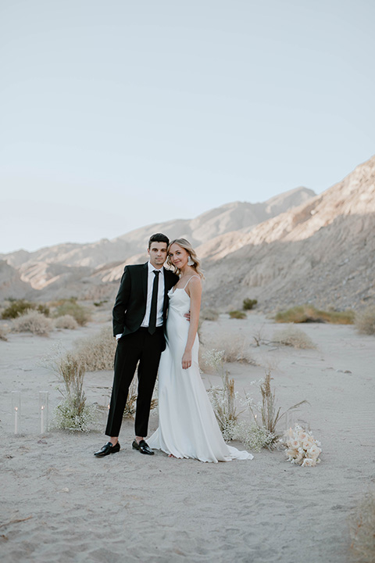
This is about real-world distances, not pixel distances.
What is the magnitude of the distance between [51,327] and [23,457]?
11.3 meters

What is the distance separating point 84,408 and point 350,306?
2213 cm

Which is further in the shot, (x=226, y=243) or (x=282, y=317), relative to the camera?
(x=226, y=243)

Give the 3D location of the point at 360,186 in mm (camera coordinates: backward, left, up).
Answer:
(-36469, -13351, 7323)

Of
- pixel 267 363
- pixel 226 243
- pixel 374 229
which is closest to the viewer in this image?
pixel 267 363

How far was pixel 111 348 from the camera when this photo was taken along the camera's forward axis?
30.0ft

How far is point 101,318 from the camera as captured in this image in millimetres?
23938

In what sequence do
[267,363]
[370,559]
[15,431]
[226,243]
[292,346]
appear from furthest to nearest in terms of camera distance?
1. [226,243]
2. [292,346]
3. [267,363]
4. [15,431]
5. [370,559]

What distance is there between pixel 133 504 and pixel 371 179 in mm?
36175

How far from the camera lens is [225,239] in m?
54.4

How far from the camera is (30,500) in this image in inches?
136

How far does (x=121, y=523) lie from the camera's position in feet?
10.5

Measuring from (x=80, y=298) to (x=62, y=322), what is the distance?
32649mm

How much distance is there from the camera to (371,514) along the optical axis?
9.02 feet

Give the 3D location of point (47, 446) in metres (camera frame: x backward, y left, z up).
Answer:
(-4.74, 1.41, -1.66)

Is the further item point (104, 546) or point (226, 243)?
point (226, 243)

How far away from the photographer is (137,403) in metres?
4.80

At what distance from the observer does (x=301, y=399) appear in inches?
290

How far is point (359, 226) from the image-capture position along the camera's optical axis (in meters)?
33.0

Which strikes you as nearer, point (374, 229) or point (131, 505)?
point (131, 505)

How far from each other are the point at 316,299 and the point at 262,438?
81.2 feet

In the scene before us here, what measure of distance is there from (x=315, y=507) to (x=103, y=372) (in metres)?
5.88

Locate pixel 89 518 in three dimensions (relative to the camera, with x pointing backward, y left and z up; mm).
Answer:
(-3244, 673, -1622)
